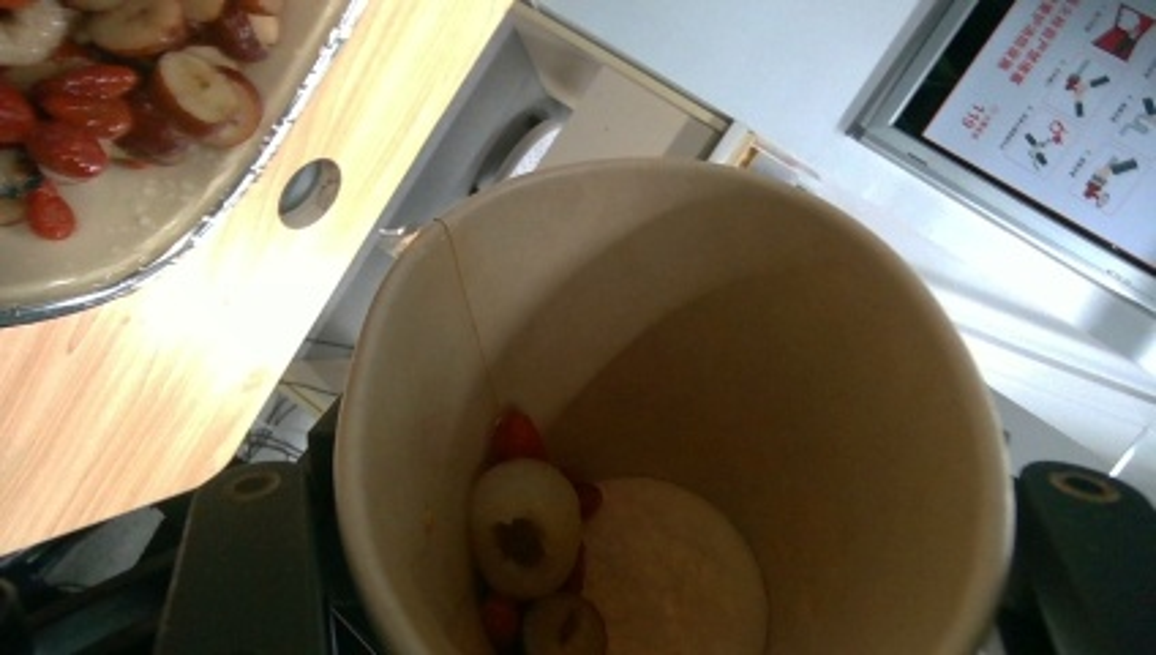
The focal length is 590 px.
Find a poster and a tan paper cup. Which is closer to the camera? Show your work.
Poster: at (1045, 118), depth ≈ 128.0 cm
Tan paper cup: at (655, 301), depth ≈ 12.0 cm
Depths: 12.0 < 128.0
Closer: tan paper cup
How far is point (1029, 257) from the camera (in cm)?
130.0
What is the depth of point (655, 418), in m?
0.15
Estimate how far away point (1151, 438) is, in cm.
161.4
